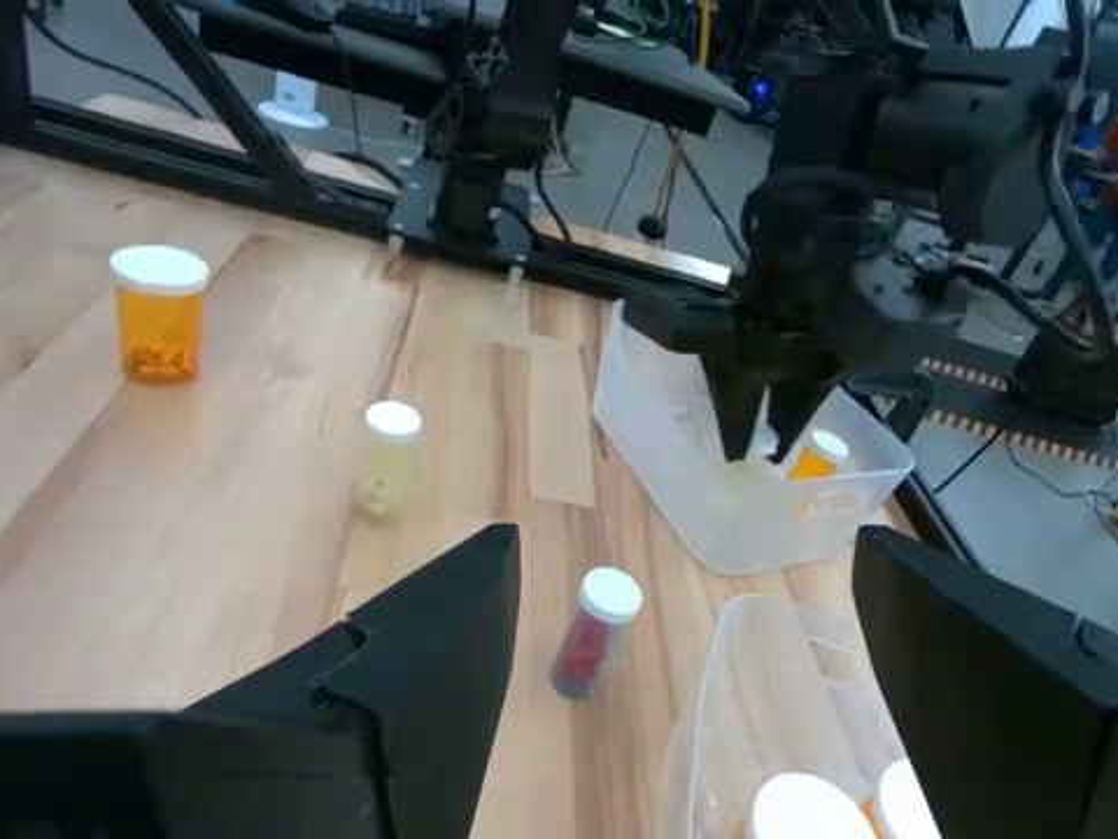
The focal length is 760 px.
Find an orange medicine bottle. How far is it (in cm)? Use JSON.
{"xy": [161, 271], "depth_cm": 39.4}
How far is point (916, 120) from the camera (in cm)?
31.3
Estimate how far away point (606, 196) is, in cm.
310.5
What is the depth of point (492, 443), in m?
0.479
